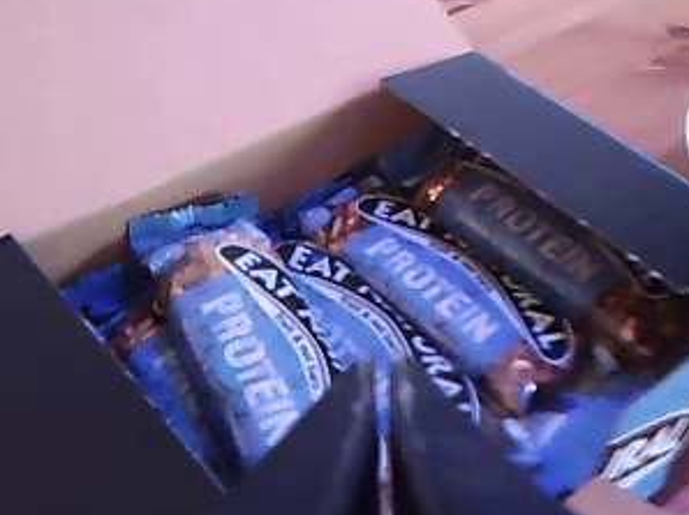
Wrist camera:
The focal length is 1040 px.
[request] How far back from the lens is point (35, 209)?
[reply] It's 30.4 centimetres away.
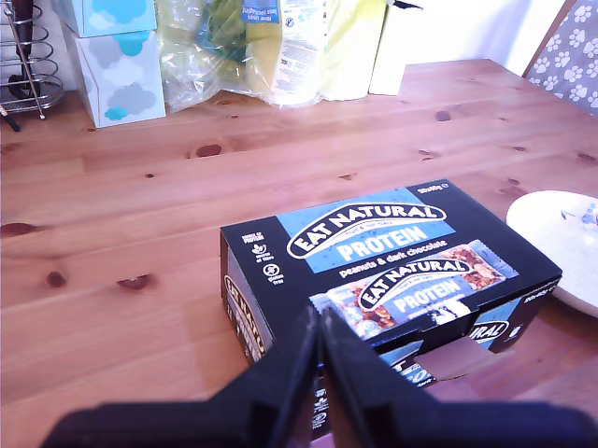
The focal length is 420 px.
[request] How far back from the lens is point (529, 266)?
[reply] It's 33.0 centimetres away.
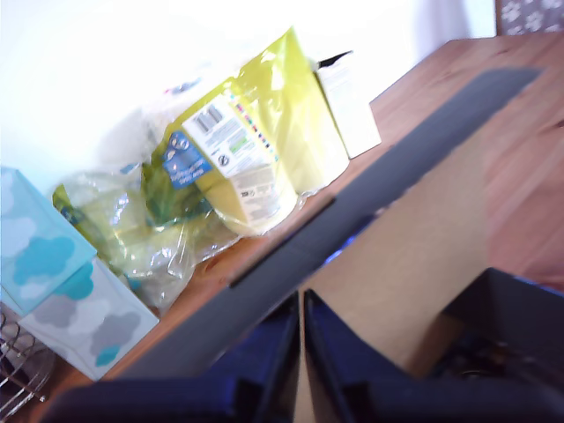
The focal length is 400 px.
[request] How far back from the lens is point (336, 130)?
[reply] It's 59.6 centimetres away.
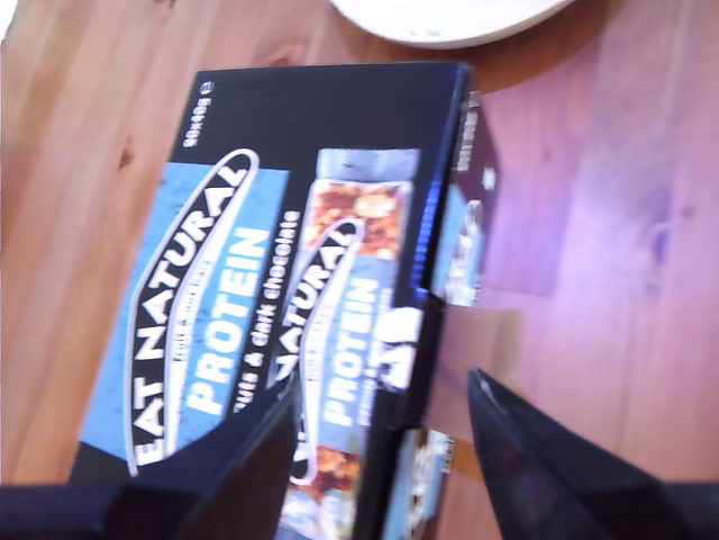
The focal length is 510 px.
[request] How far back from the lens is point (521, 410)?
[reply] It's 10.6 centimetres away.
